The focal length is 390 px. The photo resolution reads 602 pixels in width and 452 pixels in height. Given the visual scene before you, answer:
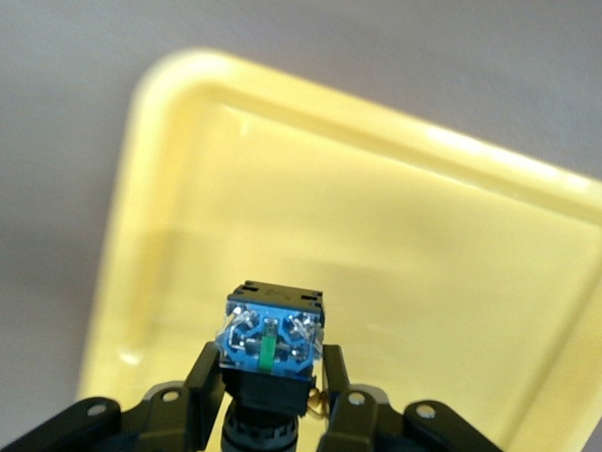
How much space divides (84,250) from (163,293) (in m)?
0.05

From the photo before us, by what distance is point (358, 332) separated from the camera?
0.877ft

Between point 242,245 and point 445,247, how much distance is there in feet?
0.43

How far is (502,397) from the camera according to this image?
295mm

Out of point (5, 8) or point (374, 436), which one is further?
point (5, 8)

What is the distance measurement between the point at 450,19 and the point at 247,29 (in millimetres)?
113

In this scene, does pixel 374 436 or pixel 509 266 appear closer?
pixel 374 436

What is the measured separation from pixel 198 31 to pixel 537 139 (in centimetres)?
21.0

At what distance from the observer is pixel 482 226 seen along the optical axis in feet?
0.83

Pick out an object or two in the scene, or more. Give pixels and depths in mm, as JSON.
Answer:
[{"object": "black-bodied button", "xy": [269, 333], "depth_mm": 139}]

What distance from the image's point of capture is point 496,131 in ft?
0.78

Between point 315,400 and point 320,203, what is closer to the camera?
point 315,400

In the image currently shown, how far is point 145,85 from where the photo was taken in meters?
0.21

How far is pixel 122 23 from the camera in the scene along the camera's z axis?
205mm

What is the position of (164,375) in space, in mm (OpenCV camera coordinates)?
(-92, 101, 265)

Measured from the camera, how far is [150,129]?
19.7 centimetres

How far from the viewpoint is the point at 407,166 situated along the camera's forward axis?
0.780ft

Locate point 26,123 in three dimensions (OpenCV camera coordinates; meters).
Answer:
(-0.151, -0.057, 0.215)
